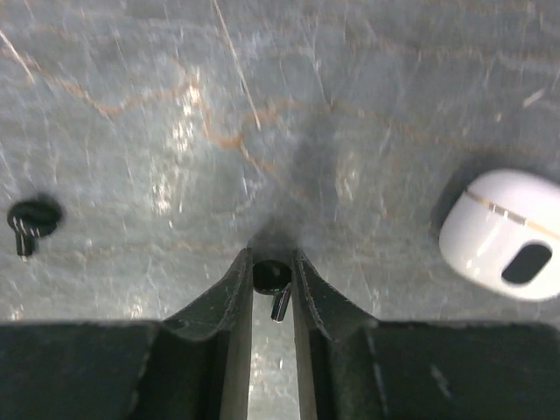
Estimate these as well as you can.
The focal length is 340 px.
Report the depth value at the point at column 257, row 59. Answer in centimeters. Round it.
Roughly 13 cm
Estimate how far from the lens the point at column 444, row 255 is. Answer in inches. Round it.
Roughly 5 in
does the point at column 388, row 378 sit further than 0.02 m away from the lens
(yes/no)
Yes
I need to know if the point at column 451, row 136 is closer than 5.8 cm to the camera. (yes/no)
No
